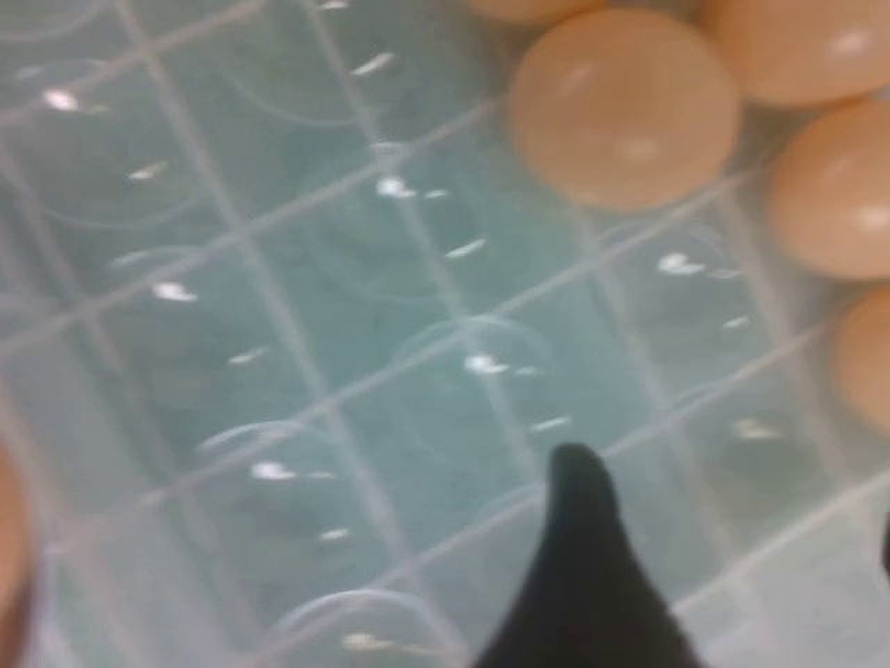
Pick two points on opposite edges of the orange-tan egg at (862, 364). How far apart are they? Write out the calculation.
Real size ~ 3.1 cm
Opposite edges: (862, 299), (862, 416)
Apparent size = 416 - 299 = 117 px
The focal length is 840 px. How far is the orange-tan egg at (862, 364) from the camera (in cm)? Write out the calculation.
Depth = focal length * real size / apparent size = 840 * 3.1 / 117 = 22.3 cm
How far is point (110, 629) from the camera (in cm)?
20.5
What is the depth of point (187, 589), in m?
0.208
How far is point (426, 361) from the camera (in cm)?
22.0
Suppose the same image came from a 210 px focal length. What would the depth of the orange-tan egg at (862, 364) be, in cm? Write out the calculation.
Depth = focal length * real size / apparent size = 210 * 3.1 / 117 = 5.6 cm
